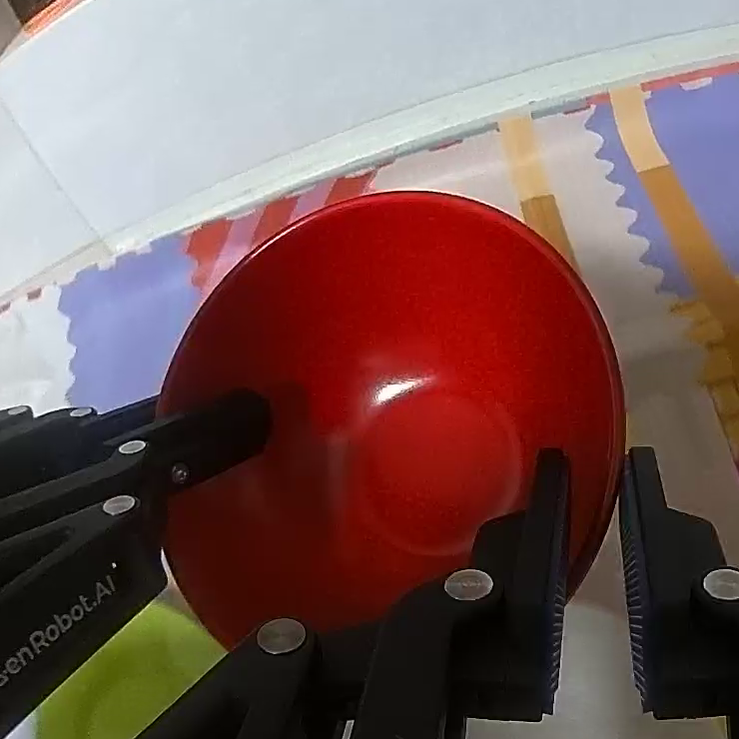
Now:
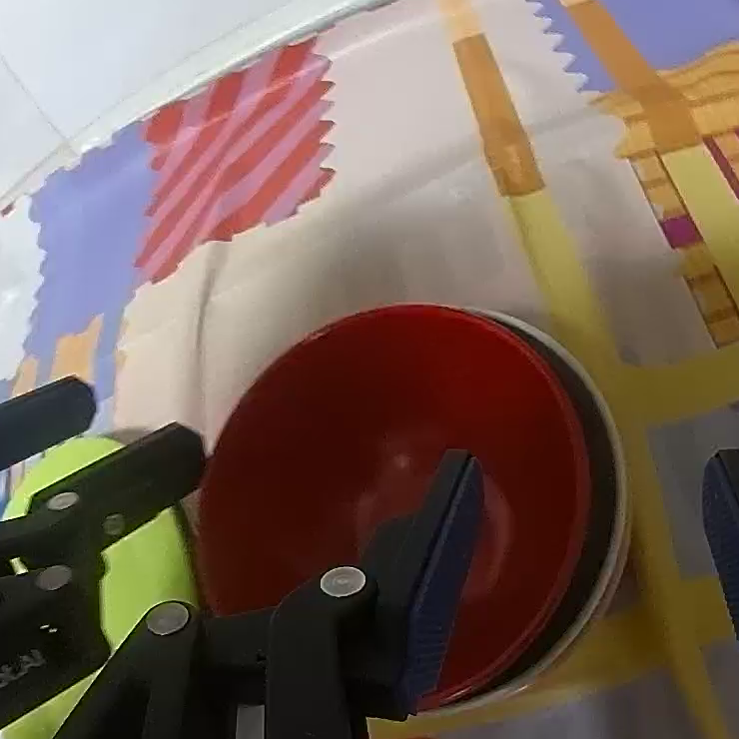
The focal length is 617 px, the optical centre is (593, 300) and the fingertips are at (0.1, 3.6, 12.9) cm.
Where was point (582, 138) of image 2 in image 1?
[663, 355]
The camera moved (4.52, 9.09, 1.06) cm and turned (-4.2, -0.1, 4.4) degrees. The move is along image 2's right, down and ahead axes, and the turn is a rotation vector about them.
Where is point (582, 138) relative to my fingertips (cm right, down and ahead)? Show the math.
Match in image 1: (663, 355)
Lens distortion: small
With the camera's turn undone = (663, 355) rotated by (4.2, 0.1, -4.4) degrees = (666, 304)
Disparity in y = 304 - 138 = 166 px
Pixels from centre = 304 - 300 = 4 px
Depth = (focal length * move down - pixels from centre * move ahead) / disparity = (617 * 9.09 - 4 * 1.06) / 166 = (5608.53 - 4.24) / 166 = 5604.29 / 166 = 33.8 cm
Right of the camera: about -0.6 cm
Down from the camera: about -9.1 cm
Offset = (right, down, depth) - fingertips = (-0.6, -9.1, 33.8) - (0.1, 3.6, 12.9) = (-0.7, -12.7, 20.9) cm
Between the fingers? no
